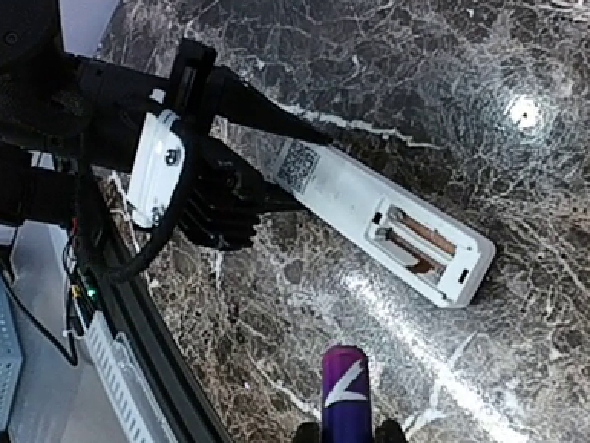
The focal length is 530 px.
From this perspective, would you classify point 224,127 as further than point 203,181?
Yes

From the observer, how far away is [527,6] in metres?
0.233

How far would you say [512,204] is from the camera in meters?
0.231

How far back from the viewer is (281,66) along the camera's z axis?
0.364 metres

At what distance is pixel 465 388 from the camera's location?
23.6 cm

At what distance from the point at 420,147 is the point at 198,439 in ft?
0.893

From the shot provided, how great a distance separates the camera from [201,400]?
379mm

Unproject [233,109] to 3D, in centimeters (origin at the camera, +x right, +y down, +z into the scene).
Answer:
(-3.1, -5.6, 26.0)

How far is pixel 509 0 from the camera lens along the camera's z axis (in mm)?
242

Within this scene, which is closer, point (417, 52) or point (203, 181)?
point (203, 181)

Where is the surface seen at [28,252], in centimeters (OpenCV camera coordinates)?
(-40.3, 5.2, 72.6)

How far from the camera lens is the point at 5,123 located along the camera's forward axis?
9.26 inches

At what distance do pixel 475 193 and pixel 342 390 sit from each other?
0.175 metres

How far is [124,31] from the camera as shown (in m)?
0.591

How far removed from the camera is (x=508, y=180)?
234 mm

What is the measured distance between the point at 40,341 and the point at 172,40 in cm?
43.3

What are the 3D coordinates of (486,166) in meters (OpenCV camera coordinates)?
(0.093, -0.026, 0.243)

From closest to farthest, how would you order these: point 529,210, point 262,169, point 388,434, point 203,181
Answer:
point 388,434, point 203,181, point 529,210, point 262,169

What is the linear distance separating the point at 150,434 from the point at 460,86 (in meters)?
0.369

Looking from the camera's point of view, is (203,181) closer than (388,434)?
No

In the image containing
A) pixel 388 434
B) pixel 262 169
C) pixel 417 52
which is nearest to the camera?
pixel 388 434

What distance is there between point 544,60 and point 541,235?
0.085 meters

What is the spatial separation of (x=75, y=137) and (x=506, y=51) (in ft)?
0.732
